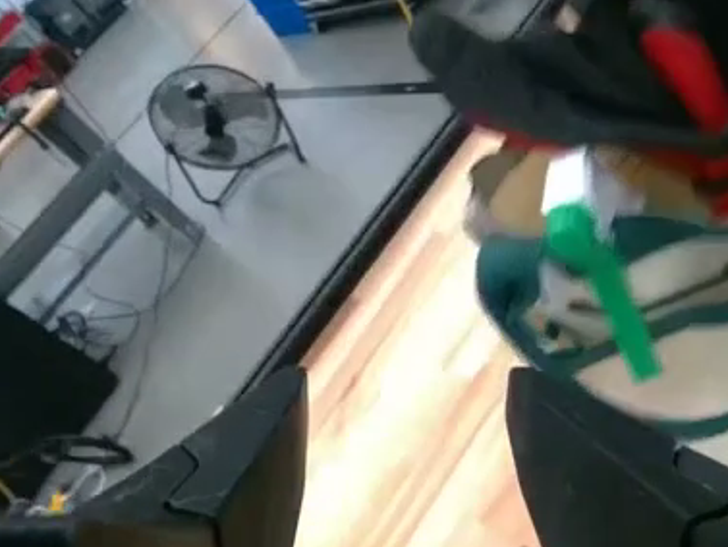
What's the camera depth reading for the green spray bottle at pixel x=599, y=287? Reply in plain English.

The distance from the camera to the green spray bottle at pixel x=599, y=287 comes out to 0.7 feet.

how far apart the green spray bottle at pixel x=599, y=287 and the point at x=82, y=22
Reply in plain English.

The real-world distance between the green spray bottle at pixel x=599, y=287 and the point at x=82, y=22 is approximately 21.6 feet.

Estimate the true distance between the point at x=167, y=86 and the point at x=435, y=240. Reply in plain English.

The 3D distance between the point at x=167, y=86 and the point at x=435, y=240 comes to 7.4 feet.

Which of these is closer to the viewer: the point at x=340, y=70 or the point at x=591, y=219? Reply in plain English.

When the point at x=340, y=70 and the point at x=591, y=219 are compared by distance to the camera, the closer is the point at x=591, y=219.

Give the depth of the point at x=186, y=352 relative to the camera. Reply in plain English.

The point at x=186, y=352 appears at a camera distance of 7.3 feet.

